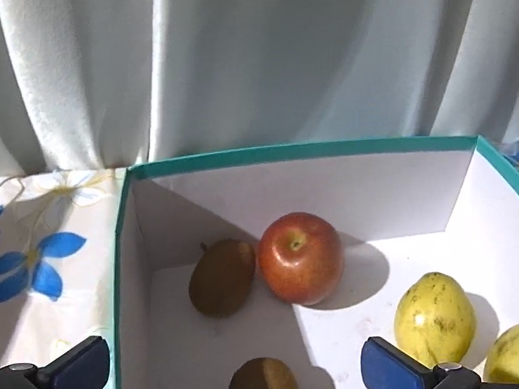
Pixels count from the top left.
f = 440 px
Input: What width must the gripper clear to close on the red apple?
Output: 6.3cm
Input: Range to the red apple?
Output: 30.8cm
